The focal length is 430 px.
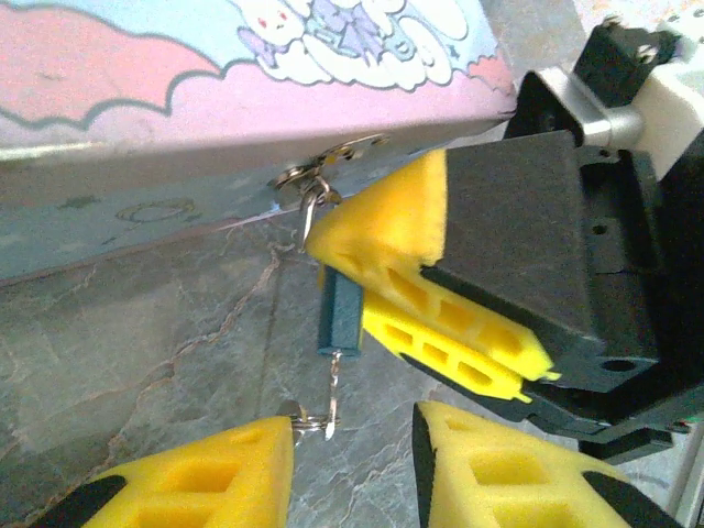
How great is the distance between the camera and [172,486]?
68 millimetres

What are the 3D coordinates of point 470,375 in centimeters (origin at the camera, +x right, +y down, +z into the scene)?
(3.5, 3.1, 12.1)

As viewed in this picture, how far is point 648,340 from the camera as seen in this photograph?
3.36 inches

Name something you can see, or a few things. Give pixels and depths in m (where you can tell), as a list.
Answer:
- padlock [339,317]: 0.105 m
- tin [165,99]: 0.064 m
- key [332,376]

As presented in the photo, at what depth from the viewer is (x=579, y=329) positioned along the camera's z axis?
0.264 ft

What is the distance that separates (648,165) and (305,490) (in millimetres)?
138

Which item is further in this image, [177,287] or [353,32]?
[177,287]

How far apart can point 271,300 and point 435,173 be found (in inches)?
3.04

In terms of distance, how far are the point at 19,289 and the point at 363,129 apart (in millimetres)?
92

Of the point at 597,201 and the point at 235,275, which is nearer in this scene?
the point at 597,201

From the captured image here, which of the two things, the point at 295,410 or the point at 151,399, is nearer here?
the point at 151,399

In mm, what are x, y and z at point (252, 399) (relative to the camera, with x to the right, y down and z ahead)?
(-30, 43, 137)

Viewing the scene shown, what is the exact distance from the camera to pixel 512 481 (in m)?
0.07

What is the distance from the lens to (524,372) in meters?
0.10

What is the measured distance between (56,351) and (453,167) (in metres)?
0.11

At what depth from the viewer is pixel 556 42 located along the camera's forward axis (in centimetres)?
51.4

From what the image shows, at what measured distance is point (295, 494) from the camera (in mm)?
137

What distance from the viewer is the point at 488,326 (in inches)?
3.76
